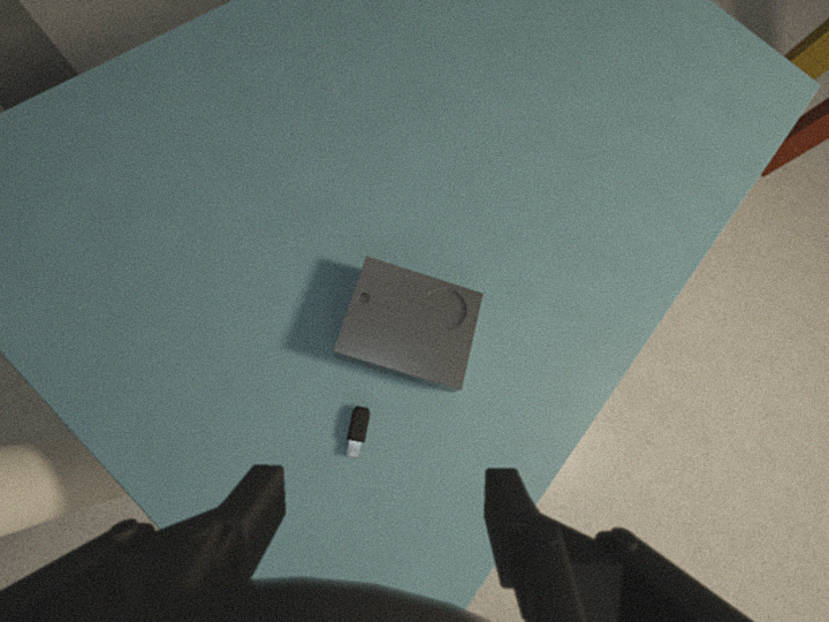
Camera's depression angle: 71 deg
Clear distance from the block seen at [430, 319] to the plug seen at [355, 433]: 40 mm
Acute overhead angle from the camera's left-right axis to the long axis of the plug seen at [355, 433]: 80 deg
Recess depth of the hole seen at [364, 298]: 7 mm
